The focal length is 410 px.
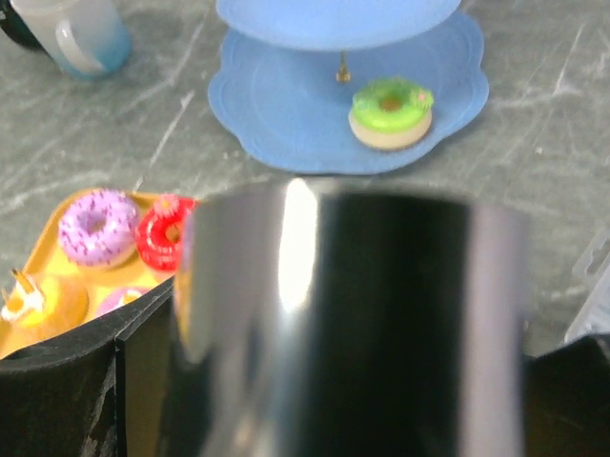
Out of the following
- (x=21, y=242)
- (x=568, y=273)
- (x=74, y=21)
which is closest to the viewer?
(x=568, y=273)

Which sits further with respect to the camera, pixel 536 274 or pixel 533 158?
pixel 533 158

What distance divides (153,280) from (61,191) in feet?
0.489

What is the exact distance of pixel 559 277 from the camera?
30.0 cm

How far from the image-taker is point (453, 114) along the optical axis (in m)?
0.360

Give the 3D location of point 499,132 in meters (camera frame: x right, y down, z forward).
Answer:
(0.170, -0.084, 0.364)

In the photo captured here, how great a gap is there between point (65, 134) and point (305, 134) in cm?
25.6

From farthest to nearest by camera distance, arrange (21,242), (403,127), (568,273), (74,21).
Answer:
(74,21)
(21,242)
(403,127)
(568,273)

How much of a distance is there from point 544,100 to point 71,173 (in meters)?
0.450

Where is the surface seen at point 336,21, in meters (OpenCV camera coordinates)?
(0.023, -0.151, 0.300)

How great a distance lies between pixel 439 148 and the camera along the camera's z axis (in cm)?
36.4

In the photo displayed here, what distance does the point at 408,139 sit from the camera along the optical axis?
0.345m

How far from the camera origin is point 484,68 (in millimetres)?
401

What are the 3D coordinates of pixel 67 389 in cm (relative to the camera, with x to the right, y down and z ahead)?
(-3.6, 2.4, 6.0)

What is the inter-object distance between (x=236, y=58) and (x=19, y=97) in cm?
26.0

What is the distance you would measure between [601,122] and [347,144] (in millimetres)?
218

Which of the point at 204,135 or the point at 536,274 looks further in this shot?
the point at 204,135

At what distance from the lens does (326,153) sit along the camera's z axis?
14.36 inches

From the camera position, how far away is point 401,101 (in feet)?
1.135

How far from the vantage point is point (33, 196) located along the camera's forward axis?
1.279ft

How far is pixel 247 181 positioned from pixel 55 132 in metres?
0.228

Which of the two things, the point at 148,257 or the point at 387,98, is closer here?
the point at 148,257

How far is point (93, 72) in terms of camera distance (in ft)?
1.398
